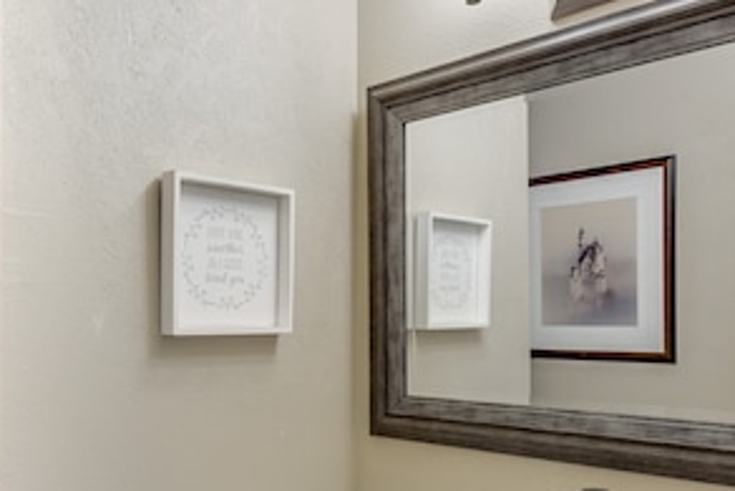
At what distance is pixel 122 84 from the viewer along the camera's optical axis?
141 cm

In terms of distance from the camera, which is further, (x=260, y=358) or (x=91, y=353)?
(x=260, y=358)

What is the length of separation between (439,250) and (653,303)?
1.50 ft

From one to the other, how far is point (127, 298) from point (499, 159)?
0.80 meters

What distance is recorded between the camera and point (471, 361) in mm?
1640

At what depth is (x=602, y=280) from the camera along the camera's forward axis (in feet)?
4.83

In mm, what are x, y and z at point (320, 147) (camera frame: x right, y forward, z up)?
(-113, 1788, 217)

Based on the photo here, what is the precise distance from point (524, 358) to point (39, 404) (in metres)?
0.93

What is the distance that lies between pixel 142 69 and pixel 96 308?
0.46m

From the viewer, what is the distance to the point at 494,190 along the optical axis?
1647mm

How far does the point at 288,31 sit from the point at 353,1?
9.8 inches

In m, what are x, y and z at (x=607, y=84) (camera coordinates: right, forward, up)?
(0.43, 1.50, 0.28)

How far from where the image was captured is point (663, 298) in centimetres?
140

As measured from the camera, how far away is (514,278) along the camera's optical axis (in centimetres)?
159

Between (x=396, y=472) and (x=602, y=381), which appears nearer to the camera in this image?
(x=602, y=381)

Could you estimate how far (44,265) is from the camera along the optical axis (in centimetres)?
126

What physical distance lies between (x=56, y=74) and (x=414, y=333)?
906mm

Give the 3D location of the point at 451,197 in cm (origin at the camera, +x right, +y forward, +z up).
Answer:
(17, 170, 10)

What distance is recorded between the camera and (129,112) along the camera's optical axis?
4.64 ft

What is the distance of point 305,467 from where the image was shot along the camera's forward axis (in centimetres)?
169
